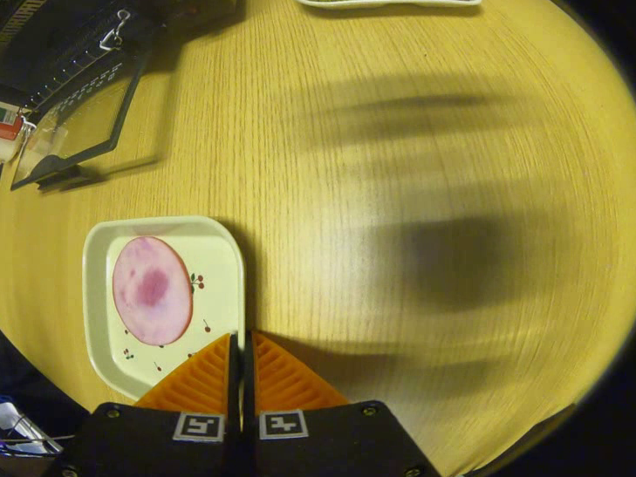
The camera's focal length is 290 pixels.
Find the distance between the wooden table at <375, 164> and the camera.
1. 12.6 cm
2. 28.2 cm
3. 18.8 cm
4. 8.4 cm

1. 12.6 cm

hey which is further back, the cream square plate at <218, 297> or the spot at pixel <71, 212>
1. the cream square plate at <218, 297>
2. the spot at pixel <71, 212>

2. the spot at pixel <71, 212>

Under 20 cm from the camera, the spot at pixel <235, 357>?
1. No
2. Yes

2. Yes

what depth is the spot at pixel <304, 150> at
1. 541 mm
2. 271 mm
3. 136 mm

3. 136 mm

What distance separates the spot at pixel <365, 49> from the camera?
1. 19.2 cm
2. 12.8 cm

2. 12.8 cm

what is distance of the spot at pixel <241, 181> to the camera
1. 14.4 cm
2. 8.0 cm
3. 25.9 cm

1. 14.4 cm

